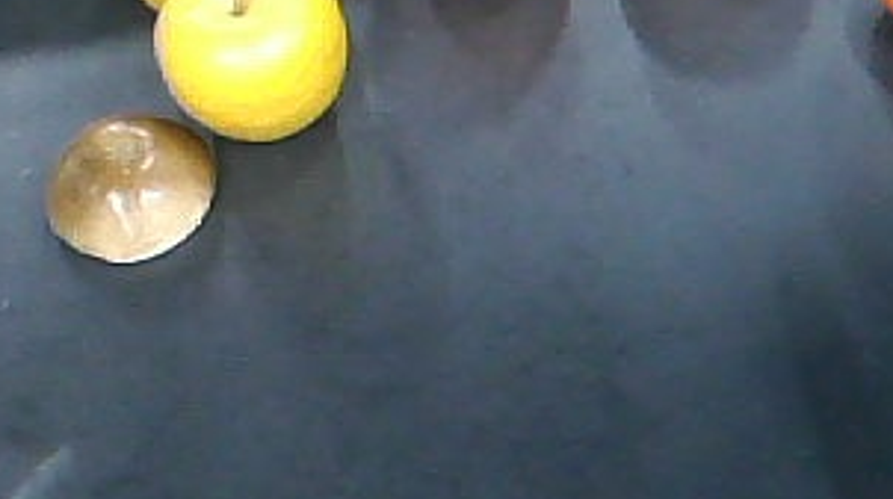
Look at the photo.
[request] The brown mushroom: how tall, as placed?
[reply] Its top is 2.7 cm up.
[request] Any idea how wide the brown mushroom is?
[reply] Best guess: 6.9 cm.
